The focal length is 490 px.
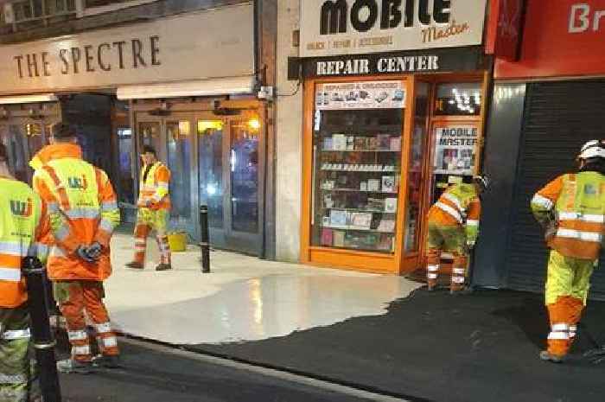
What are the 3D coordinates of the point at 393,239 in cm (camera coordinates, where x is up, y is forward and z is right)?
(-60, 758, 142)

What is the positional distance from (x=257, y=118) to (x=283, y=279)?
290 centimetres

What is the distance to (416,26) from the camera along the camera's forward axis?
269 inches

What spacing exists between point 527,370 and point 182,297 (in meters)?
4.04

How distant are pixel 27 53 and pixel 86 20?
2477 mm

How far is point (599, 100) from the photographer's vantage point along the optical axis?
602 cm

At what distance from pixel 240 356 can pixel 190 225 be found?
571cm

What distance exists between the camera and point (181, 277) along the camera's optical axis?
717 cm

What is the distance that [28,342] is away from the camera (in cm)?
322

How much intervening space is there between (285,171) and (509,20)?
3957mm

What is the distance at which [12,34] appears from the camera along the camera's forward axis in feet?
39.4

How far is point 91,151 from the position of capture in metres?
11.9

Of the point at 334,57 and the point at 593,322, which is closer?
the point at 593,322

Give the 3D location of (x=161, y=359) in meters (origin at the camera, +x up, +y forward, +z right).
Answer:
(-1.46, 4.51, -1.31)

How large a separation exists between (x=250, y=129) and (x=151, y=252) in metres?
2.88

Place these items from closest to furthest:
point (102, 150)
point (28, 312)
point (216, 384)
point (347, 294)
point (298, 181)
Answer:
point (28, 312) < point (216, 384) < point (347, 294) < point (298, 181) < point (102, 150)

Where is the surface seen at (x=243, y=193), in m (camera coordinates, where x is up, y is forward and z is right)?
(0.14, 9.04, -1.10)

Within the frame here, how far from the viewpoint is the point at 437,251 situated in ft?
21.8

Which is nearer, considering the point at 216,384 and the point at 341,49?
the point at 216,384

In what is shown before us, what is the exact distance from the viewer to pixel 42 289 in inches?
119

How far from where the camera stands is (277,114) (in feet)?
26.6

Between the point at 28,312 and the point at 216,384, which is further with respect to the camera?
the point at 216,384

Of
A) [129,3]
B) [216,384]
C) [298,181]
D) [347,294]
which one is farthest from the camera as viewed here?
[129,3]
